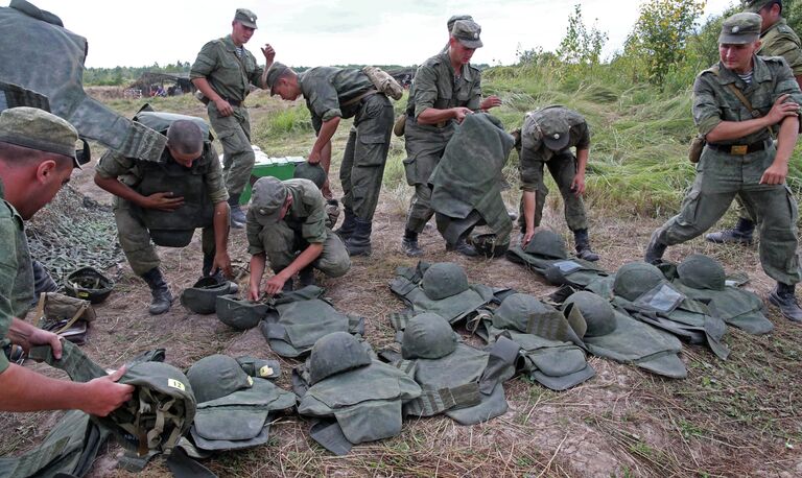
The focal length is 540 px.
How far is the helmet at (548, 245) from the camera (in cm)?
452.7
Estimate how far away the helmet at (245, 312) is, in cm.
349.4
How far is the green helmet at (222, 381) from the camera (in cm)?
266.4
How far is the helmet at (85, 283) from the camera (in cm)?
407.8
